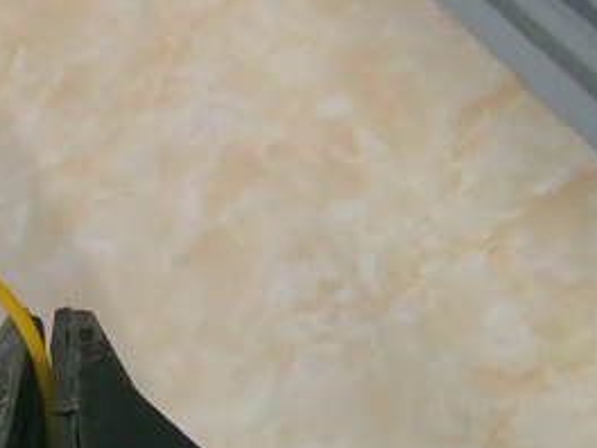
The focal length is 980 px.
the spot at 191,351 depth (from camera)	404 mm
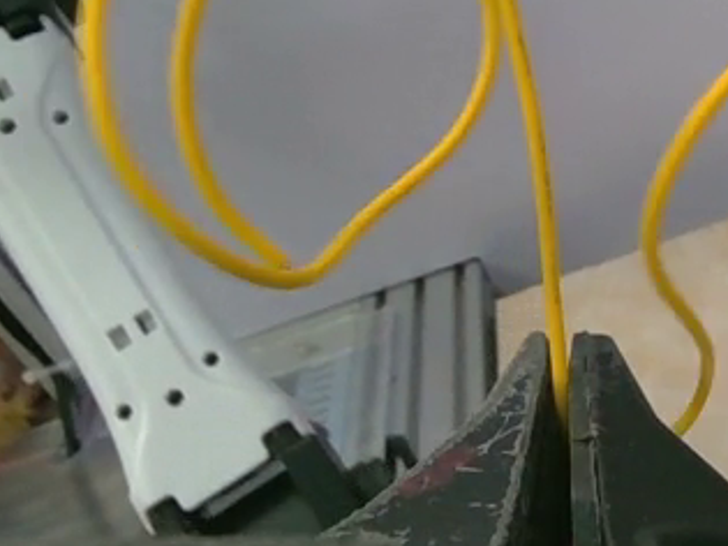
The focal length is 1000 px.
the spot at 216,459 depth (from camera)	380 mm
